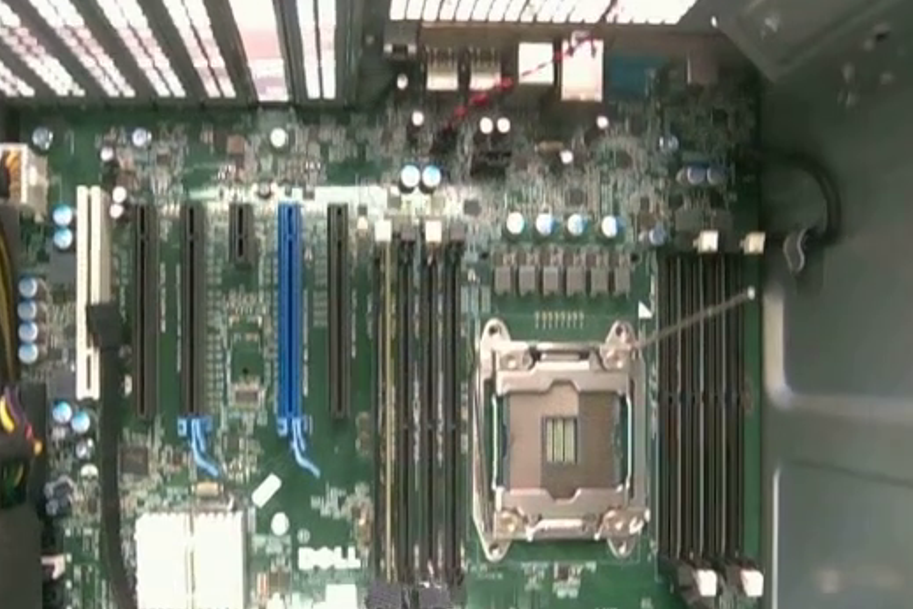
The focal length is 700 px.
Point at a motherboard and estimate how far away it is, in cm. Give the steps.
Position in the image: (442, 345)
Endpoints: (49, 404), (756, 380)
Size in the image = sqrt((756 - 49)^2 + (404 - 380)^2) = 707 px
Physical size: about 30.6 cm
Distance = focal length * physical size / size in the image = 700 * 30.6 / 707 = 30.3 cm
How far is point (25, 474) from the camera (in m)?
0.264
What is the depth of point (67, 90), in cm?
27.7
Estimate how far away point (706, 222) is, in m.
0.303
